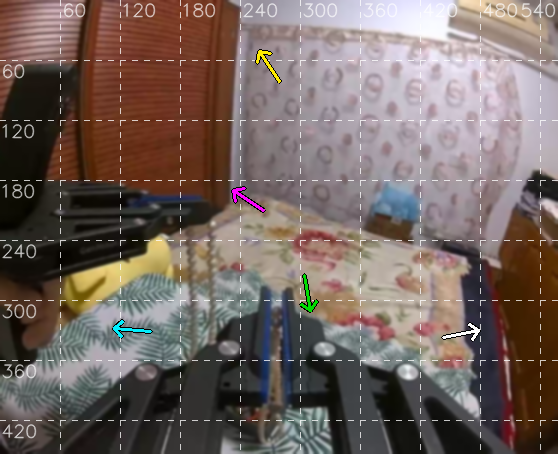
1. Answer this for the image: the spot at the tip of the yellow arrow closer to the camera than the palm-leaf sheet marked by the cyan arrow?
No.
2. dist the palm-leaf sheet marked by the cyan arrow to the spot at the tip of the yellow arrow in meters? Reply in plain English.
roughly 2.31 meters
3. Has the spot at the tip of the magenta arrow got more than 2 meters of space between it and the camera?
Yes.
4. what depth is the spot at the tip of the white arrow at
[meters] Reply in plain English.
I'd say 0.73 meters.
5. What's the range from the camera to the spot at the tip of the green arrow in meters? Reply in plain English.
0.84 meters, roughly.
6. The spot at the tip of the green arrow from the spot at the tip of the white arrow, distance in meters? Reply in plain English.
The distance is about 0.66 meters.
